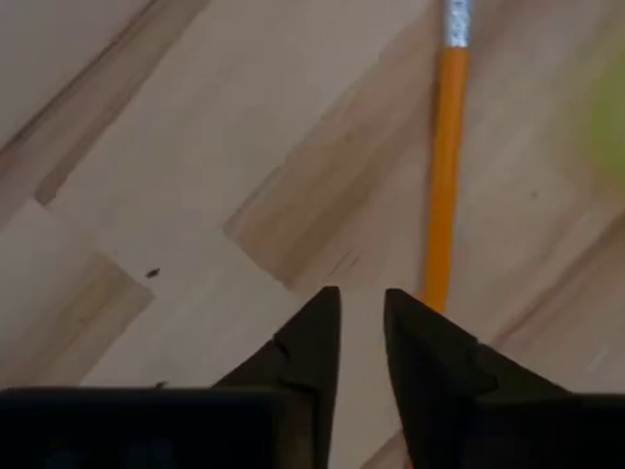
Query: Along the viewing direction, how far away is pixel (51, 349), in inches? Reply in plain English.
Result: It's 5.3 inches away.
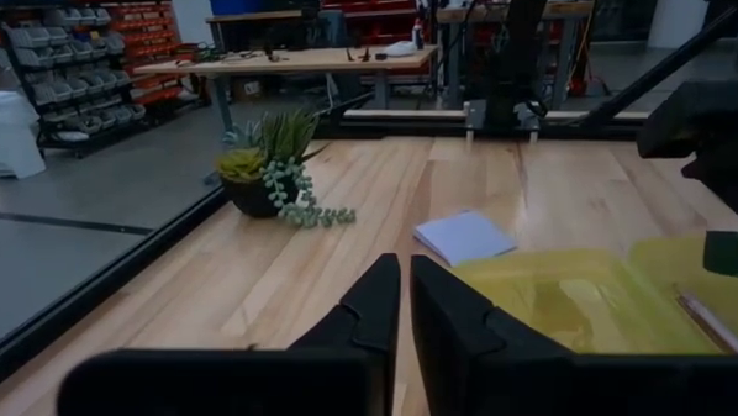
Query: Along the viewing direction, how far away is pixel (733, 156), in inches? Reply in plain English.
Result: It's 7.7 inches away.
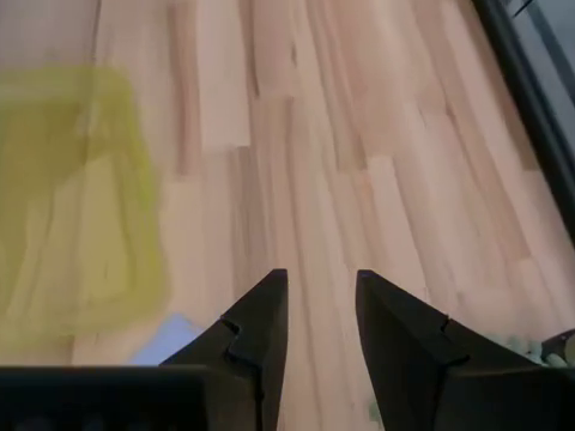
Query: Along the viewing direction, how far away is pixel (140, 353), in inches? Reply in plain English.
Result: It's 10.3 inches away.
